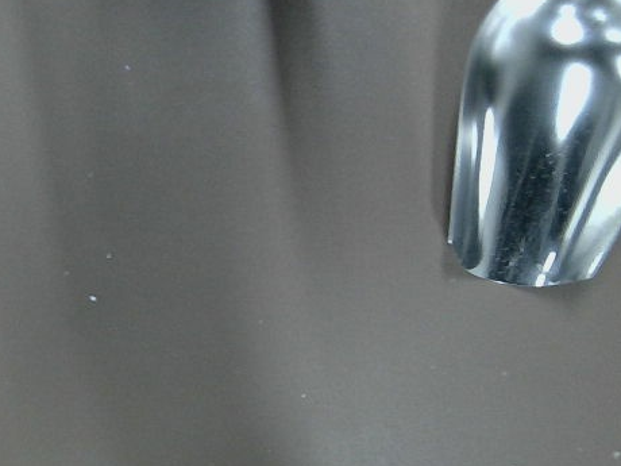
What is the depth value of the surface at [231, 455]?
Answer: 12.4 in.
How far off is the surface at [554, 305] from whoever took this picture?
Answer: 12.4 in.
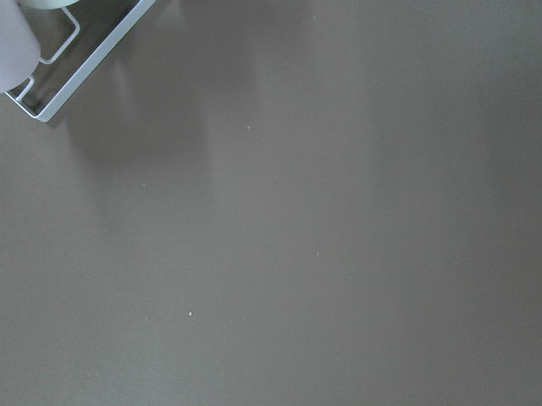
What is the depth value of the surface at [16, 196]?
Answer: 13.5 in.
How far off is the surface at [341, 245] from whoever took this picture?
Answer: 13.0 in.
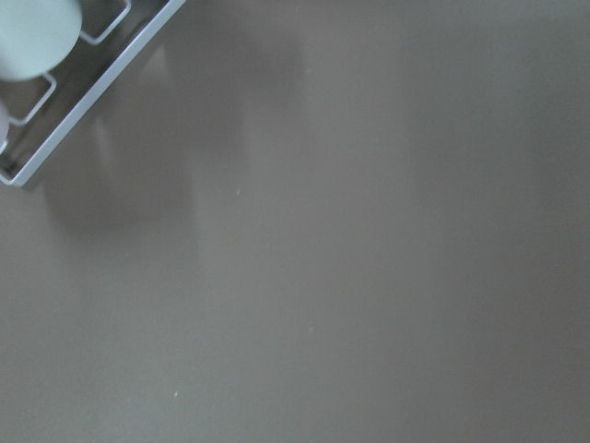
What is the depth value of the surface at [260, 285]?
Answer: 13.5 in.
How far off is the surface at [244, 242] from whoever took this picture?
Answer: 13.5 in.
